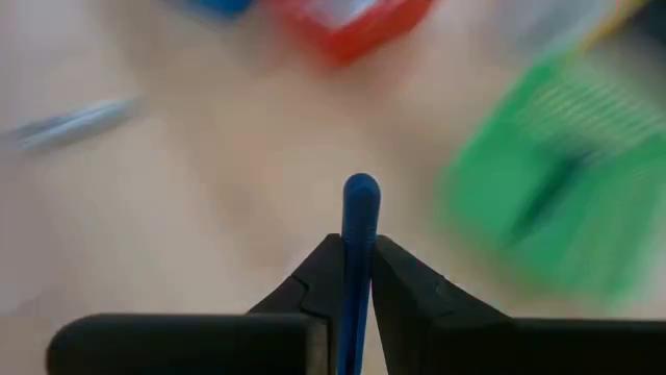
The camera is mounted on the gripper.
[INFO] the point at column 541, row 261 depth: 24.5cm
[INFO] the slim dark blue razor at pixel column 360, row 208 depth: 9.3cm
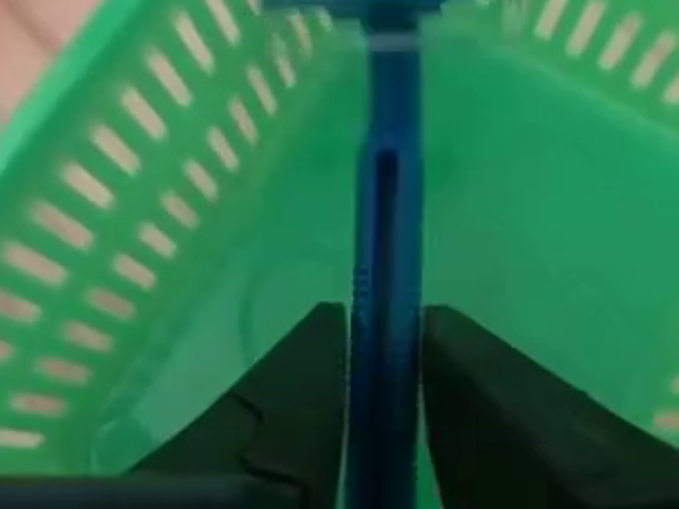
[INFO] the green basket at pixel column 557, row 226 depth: 14.8cm
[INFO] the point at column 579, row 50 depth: 14.0cm
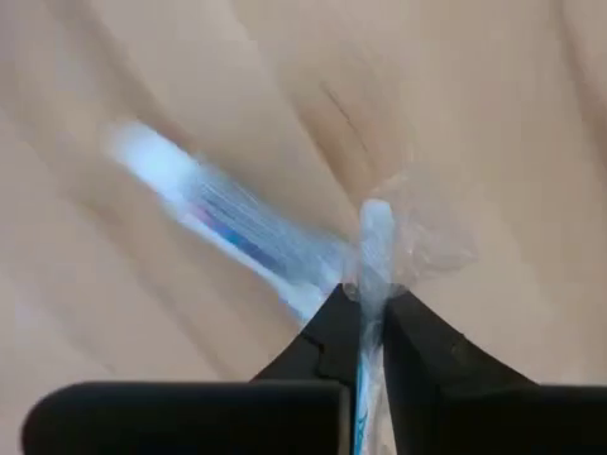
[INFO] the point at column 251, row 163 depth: 15.6cm
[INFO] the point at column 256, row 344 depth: 18.1cm
